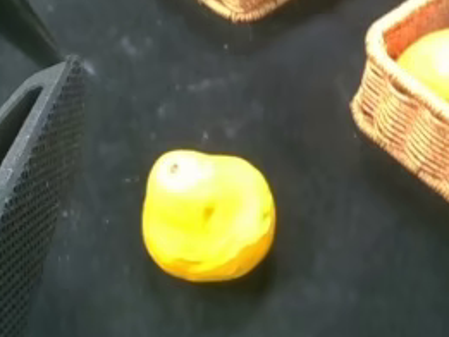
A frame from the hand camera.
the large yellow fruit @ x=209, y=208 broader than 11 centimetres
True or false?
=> False.
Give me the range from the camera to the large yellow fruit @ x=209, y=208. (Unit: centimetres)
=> Approximately 27.4 centimetres.
